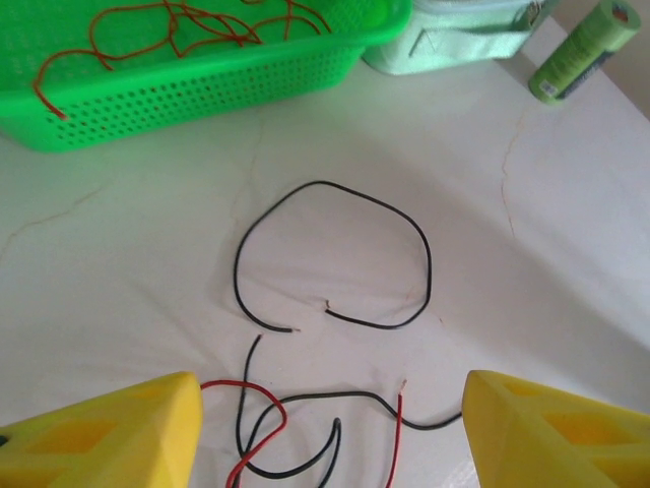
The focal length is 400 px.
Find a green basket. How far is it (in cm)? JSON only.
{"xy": [154, 90], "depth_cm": 27.5}
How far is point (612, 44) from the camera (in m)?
0.407
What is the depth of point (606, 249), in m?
0.414
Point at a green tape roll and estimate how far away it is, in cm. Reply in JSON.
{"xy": [612, 22], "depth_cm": 39.4}
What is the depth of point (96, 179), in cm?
31.2
